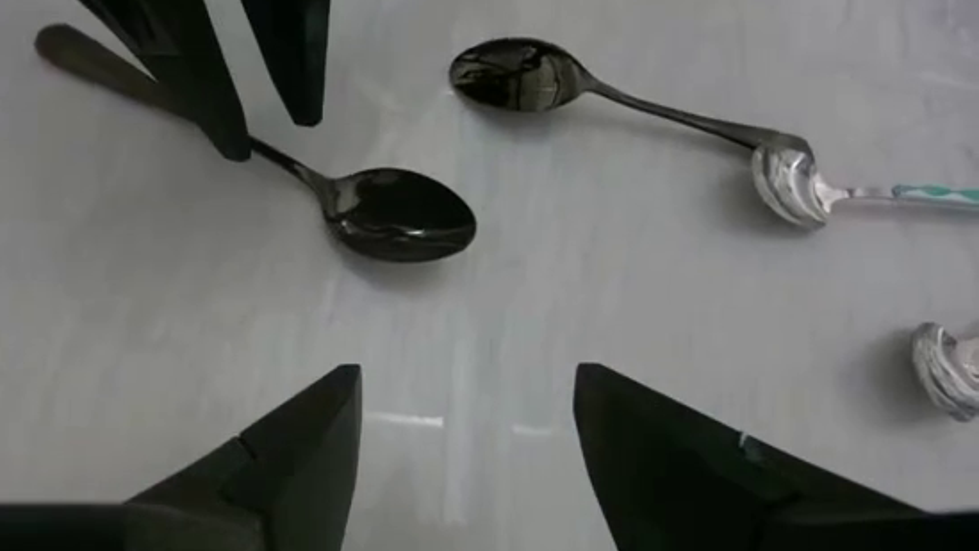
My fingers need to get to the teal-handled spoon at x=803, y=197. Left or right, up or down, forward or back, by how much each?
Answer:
Right: 14.9 centimeters; up: 0.8 centimeters; forward: 13.7 centimeters
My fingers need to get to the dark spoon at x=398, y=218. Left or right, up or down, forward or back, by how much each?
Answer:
Left: 1.6 centimeters; up: 0.9 centimeters; forward: 9.1 centimeters
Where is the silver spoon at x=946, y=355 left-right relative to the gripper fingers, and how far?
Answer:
Right: 19.3 centimeters
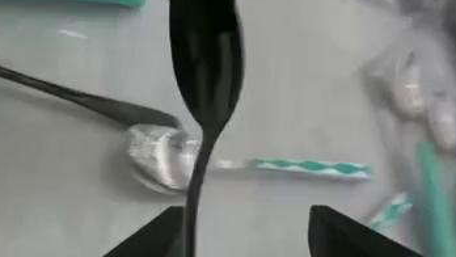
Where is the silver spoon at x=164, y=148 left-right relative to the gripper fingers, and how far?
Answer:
Left: 3.2 centimeters
